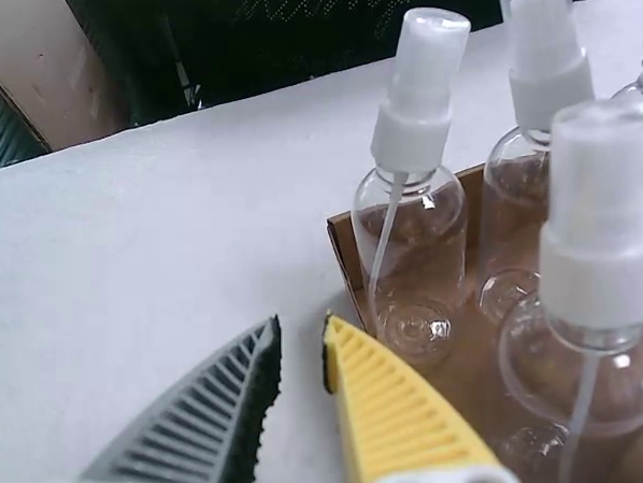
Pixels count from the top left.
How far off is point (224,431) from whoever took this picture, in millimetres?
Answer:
It's 88 millimetres away.
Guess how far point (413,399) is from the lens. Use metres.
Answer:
I'd say 0.097 metres.
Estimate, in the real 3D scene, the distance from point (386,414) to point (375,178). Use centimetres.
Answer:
Straight line: 8.8 centimetres.
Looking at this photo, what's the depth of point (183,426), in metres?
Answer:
Approximately 0.089 metres.
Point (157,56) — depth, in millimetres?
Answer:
Roughly 1533 millimetres.
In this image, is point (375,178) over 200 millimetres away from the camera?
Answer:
no
